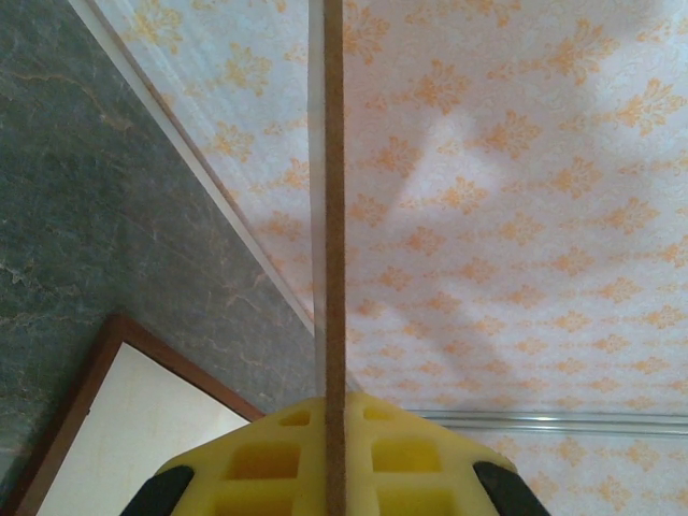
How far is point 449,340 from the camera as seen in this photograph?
2.477 feet

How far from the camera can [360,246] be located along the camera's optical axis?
60.8 cm

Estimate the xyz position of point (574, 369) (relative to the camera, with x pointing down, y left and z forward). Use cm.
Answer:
(19.9, -42.6, 75.8)

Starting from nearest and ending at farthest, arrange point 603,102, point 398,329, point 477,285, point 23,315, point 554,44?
point 23,315, point 554,44, point 603,102, point 477,285, point 398,329

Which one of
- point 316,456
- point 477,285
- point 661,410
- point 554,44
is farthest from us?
point 661,410

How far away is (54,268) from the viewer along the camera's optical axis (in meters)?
0.325

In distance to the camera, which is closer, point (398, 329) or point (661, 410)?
point (398, 329)

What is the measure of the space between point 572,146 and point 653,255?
0.212 meters

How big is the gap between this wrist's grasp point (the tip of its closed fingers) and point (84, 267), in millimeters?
333

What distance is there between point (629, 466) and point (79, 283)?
3.198 ft

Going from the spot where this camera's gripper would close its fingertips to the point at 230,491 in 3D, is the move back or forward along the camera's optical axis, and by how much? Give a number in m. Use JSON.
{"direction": "back", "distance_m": 0.035}

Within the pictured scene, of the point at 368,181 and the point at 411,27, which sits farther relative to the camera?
the point at 368,181

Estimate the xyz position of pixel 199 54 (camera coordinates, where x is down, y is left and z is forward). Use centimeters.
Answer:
(-20.7, 14.1, 42.5)

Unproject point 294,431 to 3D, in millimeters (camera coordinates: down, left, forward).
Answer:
(30, 8, 73)

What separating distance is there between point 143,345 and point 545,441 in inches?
33.39

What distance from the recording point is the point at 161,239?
431mm

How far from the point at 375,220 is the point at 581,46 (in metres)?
0.290

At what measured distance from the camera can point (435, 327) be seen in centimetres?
73.2

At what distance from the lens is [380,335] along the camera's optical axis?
2.564ft

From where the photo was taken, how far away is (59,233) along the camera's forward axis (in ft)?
1.090

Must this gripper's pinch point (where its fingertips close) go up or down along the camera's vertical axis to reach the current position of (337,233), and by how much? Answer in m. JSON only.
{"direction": "up", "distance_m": 0.038}

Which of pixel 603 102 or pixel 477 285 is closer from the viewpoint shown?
pixel 603 102

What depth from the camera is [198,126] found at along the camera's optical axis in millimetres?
490

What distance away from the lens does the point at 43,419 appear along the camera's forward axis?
0.305m

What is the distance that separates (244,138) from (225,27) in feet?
0.402

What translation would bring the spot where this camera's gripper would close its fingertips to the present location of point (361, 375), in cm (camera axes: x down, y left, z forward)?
(21.6, -4.8, 81.6)

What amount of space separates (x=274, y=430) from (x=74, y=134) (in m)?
0.376
